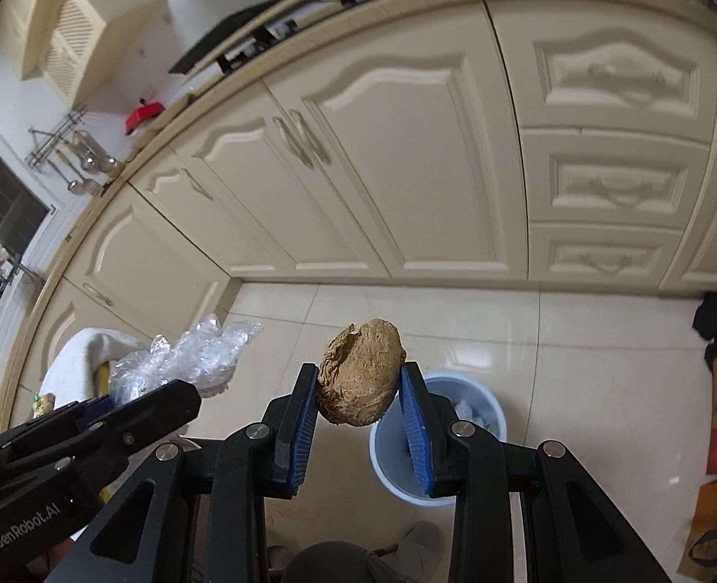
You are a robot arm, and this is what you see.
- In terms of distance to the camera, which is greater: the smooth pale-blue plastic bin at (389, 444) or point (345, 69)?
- The smooth pale-blue plastic bin at (389, 444).
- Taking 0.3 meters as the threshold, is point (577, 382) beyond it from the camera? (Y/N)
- Y.
